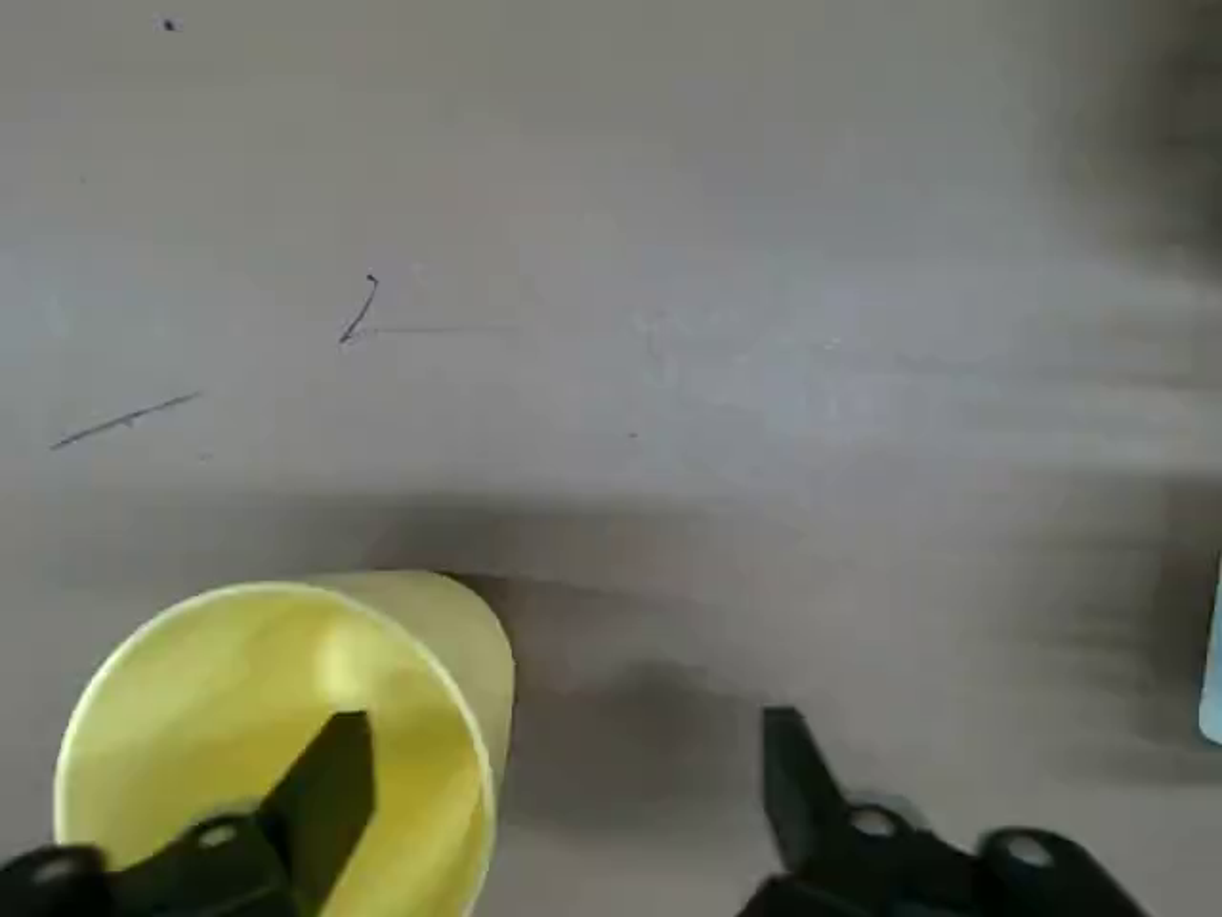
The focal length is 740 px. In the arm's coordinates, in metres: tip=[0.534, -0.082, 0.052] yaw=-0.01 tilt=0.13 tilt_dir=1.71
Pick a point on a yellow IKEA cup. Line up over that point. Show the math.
Yellow IKEA cup: pixel (210, 698)
Going straight down, the gripper lands at: (586, 661)
Gap right in the picture ≈ -0.076 m
Gap up in the picture ≈ 0.005 m, after correcting for the viewing angle (in raw pixels, the point is below the landing spot)
Picture right, in the arm's axes = (cos(yaw), sin(yaw)) = (cos(-0.01), sin(-0.01)) = (1.000, -0.010)
Picture up, in the arm's axes = (-sin(yaw), cos(yaw)) = (0.010, 1.000)
Move = gap right · picture right + gap up · picture up = -0.076 · (1.000, -0.010) + 0.005 · (0.010, 1.000) = (-0.076, 0.006) m
Target = tip + move = (0.534, -0.082) + (-0.076, 0.006) = (0.458, -0.076) m
Length of the move = √((-0.076)² + 0.006²) = 0.076 m
Already lined up (within 0.02 m)? 0.076 ≥ 0.02, so no
